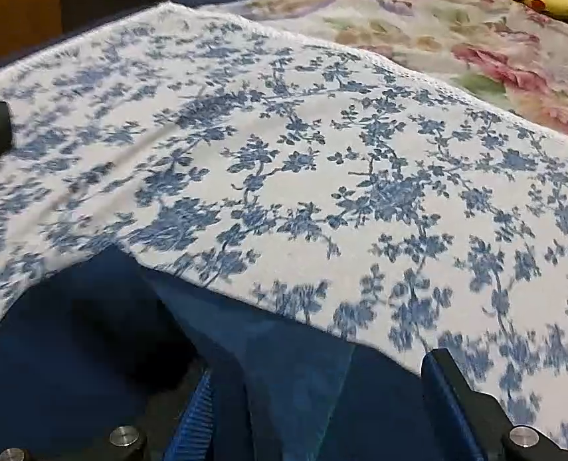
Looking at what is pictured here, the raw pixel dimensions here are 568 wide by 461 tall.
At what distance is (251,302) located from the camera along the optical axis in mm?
298

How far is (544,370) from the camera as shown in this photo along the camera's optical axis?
0.283m

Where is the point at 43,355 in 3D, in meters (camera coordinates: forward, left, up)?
(0.216, 0.146, -0.074)

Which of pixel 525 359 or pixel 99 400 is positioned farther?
pixel 525 359

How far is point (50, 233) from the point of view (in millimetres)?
317

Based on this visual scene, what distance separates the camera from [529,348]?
0.298 metres

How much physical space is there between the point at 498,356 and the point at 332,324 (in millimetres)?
137

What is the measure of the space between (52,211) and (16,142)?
145 millimetres

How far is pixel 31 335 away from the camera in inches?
8.74

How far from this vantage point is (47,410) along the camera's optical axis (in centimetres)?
19.6

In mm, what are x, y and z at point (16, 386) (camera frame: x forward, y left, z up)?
(200, 161, -90)

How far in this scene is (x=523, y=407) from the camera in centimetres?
25.9

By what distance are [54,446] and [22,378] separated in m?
0.048

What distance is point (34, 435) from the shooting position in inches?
7.21

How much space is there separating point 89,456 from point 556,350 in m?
0.358
